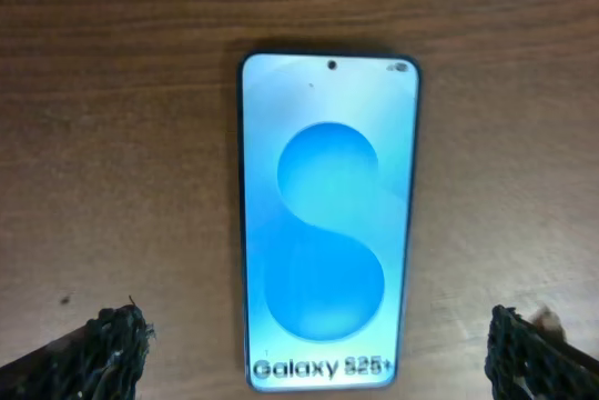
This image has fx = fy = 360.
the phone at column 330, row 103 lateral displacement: 0.3 cm right
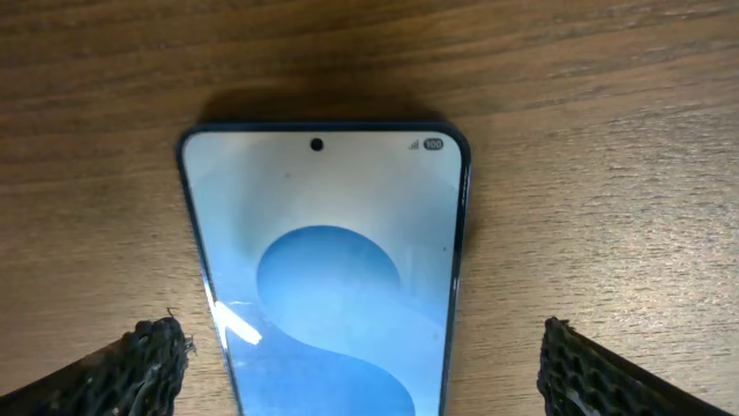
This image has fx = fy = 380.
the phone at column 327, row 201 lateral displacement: 1.0 cm left
